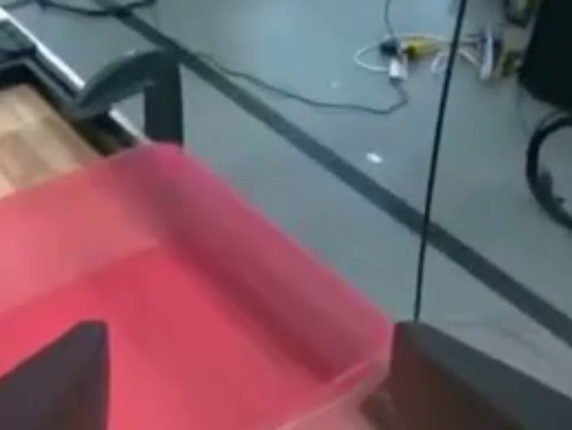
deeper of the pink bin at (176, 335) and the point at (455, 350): The pink bin at (176, 335)
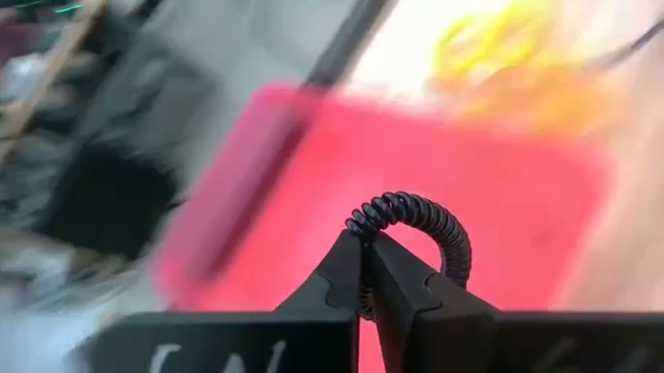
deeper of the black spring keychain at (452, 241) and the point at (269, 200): The point at (269, 200)
